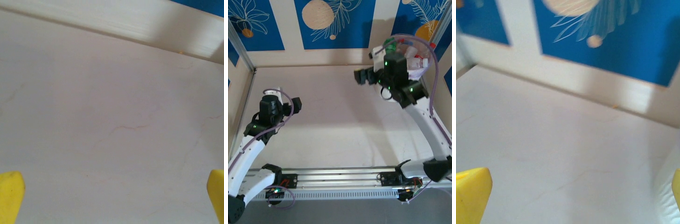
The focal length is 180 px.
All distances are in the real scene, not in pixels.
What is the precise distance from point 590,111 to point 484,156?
0.349 metres

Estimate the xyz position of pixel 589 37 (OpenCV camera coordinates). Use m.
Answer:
(0.058, -0.205, 0.499)

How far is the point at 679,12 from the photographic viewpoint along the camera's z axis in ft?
1.181

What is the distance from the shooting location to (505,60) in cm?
74.6

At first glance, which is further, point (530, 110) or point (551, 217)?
point (530, 110)

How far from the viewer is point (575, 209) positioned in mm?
432

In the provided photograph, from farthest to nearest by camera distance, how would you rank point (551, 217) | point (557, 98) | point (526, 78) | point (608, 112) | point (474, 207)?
point (526, 78), point (557, 98), point (608, 112), point (551, 217), point (474, 207)

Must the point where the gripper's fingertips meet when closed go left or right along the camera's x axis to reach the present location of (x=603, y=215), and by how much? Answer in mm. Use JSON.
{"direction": "right", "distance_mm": 76}

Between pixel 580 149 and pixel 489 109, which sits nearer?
pixel 580 149

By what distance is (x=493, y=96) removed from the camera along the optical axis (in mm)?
695

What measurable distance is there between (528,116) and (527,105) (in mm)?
50

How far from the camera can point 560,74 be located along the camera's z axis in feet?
2.145

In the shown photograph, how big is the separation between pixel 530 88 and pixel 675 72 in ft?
1.630

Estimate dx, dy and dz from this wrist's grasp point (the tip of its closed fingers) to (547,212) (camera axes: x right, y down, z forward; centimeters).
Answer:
(-5.5, 20.3, 33.8)

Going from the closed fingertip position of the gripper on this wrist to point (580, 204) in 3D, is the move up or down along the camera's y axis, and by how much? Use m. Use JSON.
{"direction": "down", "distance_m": 0.189}

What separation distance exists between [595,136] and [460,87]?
0.563 metres

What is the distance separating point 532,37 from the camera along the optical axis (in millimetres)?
593

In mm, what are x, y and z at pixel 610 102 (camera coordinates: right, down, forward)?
(151, -32, 640)

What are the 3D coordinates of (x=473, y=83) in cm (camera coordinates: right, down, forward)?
(-37.7, -11.4, 75.1)

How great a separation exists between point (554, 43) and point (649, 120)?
389mm

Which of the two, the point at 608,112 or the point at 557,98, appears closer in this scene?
the point at 608,112

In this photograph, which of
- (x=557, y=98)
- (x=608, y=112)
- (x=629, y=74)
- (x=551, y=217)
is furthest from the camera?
(x=557, y=98)

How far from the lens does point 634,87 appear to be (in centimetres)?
54.5

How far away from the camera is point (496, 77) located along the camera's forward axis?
2.512 feet

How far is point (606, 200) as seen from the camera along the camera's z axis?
0.438 m

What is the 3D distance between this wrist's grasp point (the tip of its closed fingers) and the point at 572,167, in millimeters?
422

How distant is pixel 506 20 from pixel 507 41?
7.9 centimetres
